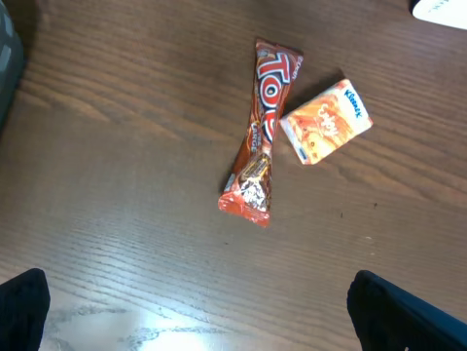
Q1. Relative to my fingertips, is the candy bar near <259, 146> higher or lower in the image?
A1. The candy bar near <259, 146> is higher in the image.

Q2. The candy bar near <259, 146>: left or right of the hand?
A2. Right, as far as I can tell.

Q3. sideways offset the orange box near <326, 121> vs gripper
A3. Roughly 12.3 cm right.

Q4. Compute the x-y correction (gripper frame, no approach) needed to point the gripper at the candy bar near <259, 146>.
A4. The gripper should go 6.0 cm right and 3.7 cm down.

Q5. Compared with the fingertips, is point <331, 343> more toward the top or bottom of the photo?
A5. Point <331, 343> is closer to the bottom edge than the fingertips.

